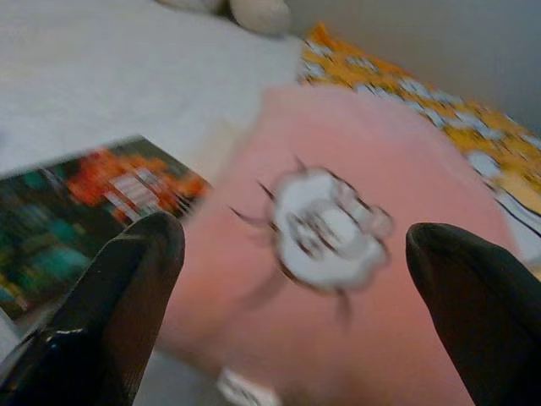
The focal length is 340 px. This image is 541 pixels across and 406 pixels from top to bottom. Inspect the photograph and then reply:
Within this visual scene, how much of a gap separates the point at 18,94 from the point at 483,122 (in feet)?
3.476

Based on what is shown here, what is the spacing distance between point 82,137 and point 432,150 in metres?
0.363

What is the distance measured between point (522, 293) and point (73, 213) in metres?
0.315

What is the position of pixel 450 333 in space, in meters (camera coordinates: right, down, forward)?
(0.044, 0.032, 0.084)

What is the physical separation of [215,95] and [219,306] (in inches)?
19.25

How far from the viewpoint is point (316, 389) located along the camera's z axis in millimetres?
161

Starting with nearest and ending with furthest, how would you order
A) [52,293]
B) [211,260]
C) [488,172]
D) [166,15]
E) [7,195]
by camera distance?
[211,260], [52,293], [7,195], [488,172], [166,15]

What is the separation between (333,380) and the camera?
0.160 metres

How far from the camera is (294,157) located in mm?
238

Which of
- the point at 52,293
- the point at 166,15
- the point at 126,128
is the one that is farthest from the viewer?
the point at 166,15

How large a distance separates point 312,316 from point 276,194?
0.075m

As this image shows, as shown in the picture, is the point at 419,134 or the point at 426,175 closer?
the point at 426,175

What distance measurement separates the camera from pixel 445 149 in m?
0.311

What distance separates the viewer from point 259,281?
17.0 centimetres

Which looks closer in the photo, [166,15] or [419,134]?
[419,134]

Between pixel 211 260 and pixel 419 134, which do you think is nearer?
pixel 211 260

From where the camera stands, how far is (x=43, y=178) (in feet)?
1.032

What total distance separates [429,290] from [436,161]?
0.214 meters

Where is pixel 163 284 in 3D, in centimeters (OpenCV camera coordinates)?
(-2.6, 2.0, 8.4)

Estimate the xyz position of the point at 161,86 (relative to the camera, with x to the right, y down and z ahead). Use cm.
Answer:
(-17.8, -18.6, 55.2)

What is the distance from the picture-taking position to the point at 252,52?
854mm

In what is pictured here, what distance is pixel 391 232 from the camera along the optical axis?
0.198 m

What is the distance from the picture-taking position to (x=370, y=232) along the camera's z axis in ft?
0.640
